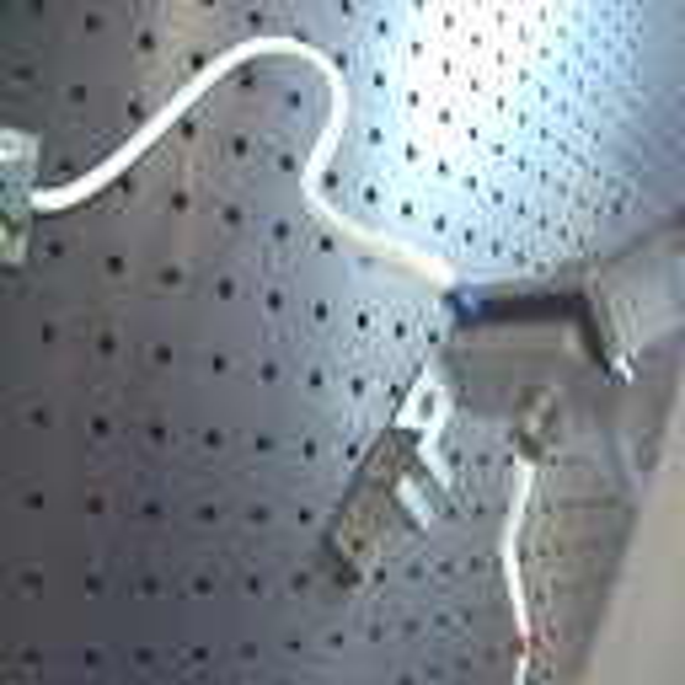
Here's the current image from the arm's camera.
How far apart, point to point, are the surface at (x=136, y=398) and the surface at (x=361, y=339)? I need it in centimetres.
11.5cm
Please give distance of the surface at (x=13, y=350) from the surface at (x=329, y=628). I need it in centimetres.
17.9cm
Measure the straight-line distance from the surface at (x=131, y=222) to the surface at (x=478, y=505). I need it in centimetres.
23.3cm
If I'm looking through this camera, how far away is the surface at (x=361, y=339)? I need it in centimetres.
28.4cm
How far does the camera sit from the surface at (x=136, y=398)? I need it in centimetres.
21.9cm
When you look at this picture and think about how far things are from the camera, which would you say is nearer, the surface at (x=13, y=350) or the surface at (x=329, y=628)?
the surface at (x=13, y=350)
